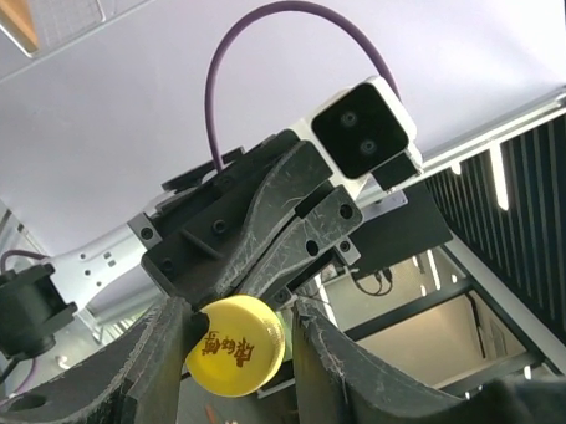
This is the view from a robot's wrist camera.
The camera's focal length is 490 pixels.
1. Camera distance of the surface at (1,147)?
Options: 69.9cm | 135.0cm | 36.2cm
69.9cm
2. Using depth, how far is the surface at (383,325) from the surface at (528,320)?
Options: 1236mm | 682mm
1236mm
